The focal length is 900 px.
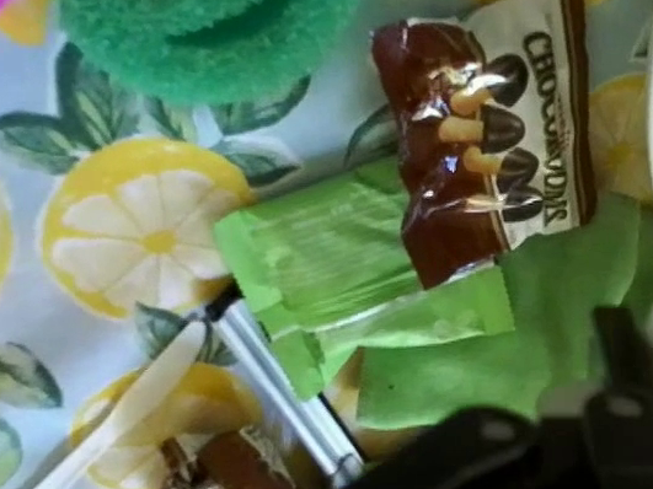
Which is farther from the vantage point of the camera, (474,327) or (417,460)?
(474,327)

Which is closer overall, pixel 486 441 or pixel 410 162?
pixel 486 441

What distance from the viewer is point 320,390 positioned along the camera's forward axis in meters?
0.386

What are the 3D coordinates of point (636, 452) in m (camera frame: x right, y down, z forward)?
(0.039, 0.026, 0.108)

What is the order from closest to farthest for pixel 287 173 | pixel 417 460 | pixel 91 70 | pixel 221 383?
pixel 417 460
pixel 91 70
pixel 287 173
pixel 221 383

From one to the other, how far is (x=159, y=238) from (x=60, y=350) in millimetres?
61

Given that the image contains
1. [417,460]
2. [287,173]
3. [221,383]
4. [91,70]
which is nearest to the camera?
[417,460]

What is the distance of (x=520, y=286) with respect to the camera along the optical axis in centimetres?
37.3

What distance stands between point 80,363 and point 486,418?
293 mm

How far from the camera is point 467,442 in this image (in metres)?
0.114

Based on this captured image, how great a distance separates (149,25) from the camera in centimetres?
29.1

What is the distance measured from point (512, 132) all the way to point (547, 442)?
231 mm

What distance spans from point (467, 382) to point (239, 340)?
0.098 metres

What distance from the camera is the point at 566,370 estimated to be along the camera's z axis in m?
0.375

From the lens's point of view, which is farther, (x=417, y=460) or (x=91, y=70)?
(x=91, y=70)

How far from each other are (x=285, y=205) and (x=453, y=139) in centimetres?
7.0

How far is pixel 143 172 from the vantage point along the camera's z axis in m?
0.353

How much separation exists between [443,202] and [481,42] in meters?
0.062

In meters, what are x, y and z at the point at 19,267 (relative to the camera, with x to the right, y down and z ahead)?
(-0.111, 0.009, 0.362)

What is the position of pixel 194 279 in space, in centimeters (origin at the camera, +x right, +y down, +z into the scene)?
(-5.1, 1.4, 37.6)

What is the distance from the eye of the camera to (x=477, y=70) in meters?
0.328

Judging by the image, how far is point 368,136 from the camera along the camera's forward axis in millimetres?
360

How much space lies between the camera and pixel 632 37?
1.154 ft
